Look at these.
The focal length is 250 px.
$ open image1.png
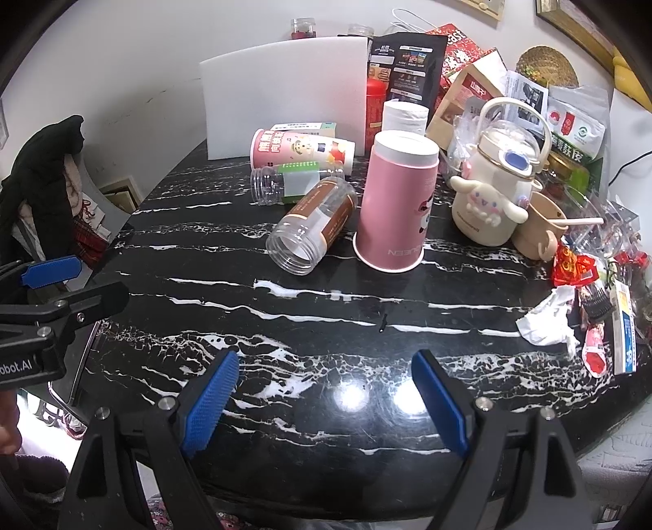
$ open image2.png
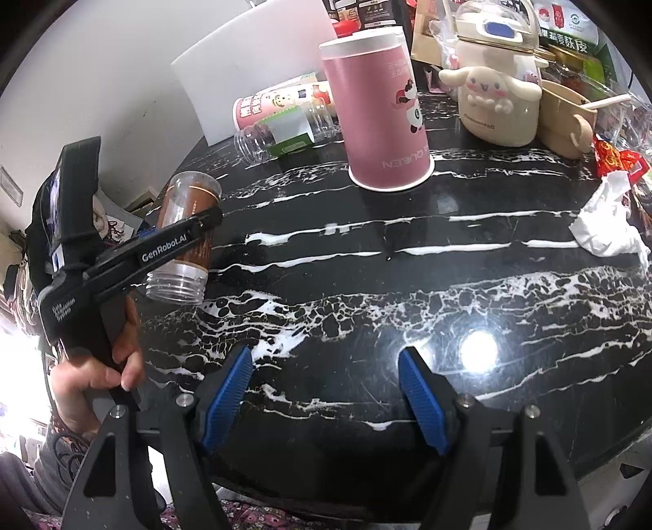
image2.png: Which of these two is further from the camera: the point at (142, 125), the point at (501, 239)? point at (142, 125)
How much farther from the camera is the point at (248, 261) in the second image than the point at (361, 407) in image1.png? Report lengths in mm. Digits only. 35
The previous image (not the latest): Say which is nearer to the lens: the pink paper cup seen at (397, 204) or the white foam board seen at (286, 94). pink paper cup
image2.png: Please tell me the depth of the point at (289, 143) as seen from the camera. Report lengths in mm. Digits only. 286
